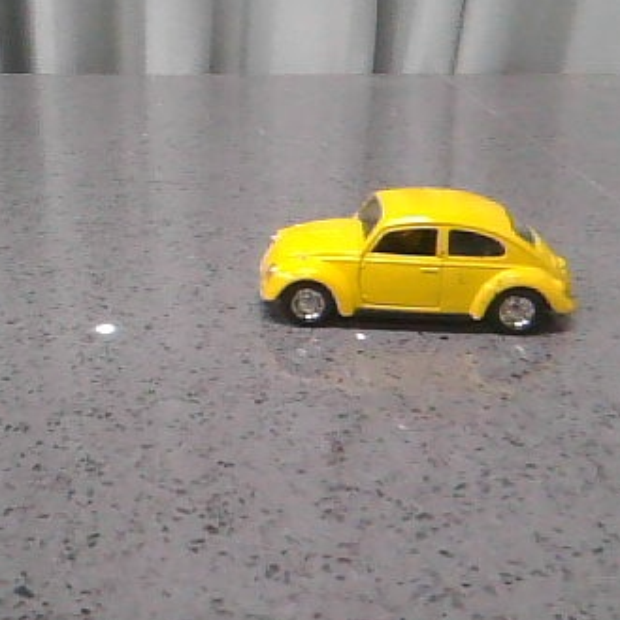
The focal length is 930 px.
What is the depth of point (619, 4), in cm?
78.1
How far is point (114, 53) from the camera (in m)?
0.84
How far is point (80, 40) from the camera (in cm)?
77.1
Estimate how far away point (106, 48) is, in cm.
82.3
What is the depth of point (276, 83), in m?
0.77
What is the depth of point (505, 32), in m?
0.75
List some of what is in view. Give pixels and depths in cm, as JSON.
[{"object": "yellow toy beetle car", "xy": [460, 253], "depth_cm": 30.4}]
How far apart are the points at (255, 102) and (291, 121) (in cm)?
4.4
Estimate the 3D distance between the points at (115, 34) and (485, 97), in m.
0.33
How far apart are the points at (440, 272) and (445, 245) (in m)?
0.009
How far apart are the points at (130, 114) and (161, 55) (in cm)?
13.0
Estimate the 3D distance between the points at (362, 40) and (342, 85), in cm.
3.8
